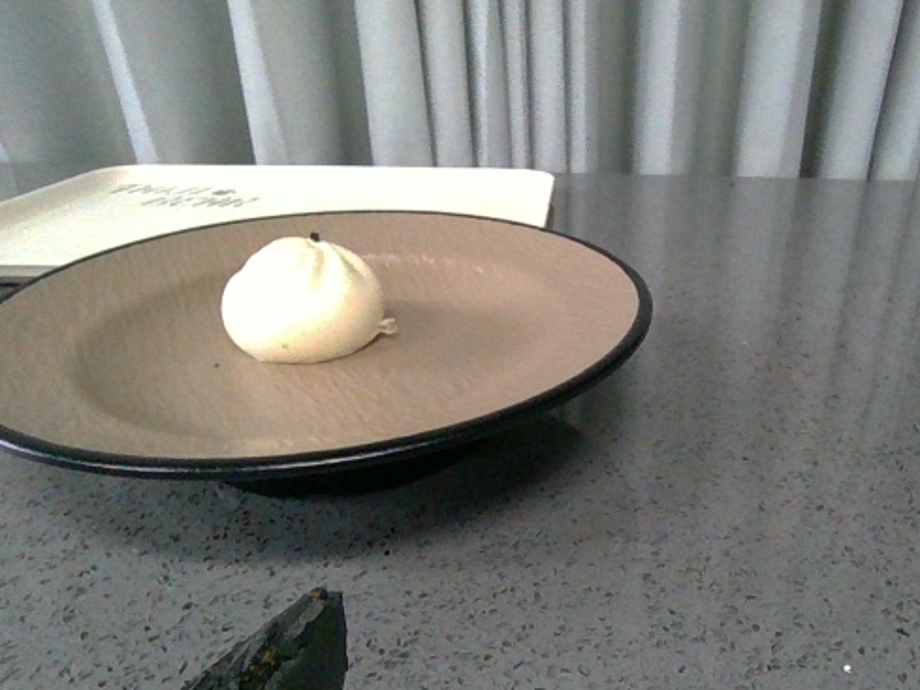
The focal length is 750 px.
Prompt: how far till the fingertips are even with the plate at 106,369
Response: 15.8 cm

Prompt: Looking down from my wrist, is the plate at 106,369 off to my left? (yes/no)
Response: Yes

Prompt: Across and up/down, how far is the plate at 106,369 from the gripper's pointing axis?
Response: 16.9 cm left, 3.6 cm down

